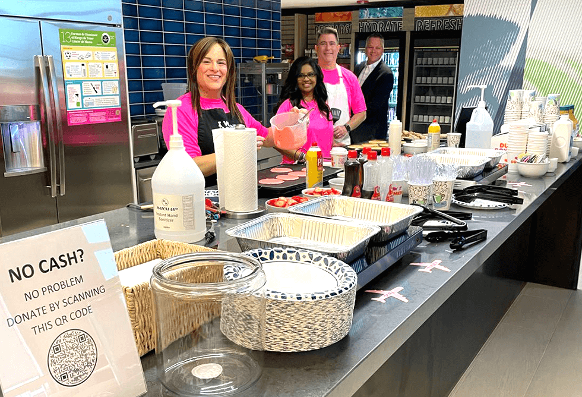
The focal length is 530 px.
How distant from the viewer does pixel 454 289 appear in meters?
1.47

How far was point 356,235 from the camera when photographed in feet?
4.81

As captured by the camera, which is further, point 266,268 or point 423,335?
point 423,335

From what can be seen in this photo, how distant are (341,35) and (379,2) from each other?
0.92 metres

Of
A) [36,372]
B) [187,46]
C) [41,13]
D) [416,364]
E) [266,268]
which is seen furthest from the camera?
[187,46]

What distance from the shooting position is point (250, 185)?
6.09 feet

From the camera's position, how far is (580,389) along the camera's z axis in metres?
2.55

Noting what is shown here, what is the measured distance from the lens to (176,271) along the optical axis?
100 centimetres

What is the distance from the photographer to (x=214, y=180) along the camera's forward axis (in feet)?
9.45

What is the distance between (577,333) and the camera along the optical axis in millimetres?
3129

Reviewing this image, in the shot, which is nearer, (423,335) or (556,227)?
(423,335)

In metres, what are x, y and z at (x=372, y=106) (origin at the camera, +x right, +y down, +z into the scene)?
(0.94, -1.06, 6.11)

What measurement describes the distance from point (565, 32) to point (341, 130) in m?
2.78

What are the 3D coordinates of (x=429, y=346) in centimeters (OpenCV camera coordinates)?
(58, 62, 220)

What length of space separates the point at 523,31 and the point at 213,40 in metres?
3.97

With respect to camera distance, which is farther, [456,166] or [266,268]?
[456,166]

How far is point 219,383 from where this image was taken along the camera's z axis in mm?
925

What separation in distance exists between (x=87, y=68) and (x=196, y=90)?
1221mm

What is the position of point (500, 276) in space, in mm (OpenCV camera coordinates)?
(1272, 475, 3215)

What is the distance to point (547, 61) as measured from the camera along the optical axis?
531 centimetres

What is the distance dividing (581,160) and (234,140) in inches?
110

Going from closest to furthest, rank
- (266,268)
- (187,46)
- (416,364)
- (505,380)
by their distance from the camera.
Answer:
(266,268) < (416,364) < (505,380) < (187,46)

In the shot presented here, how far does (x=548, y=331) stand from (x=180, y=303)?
2871mm
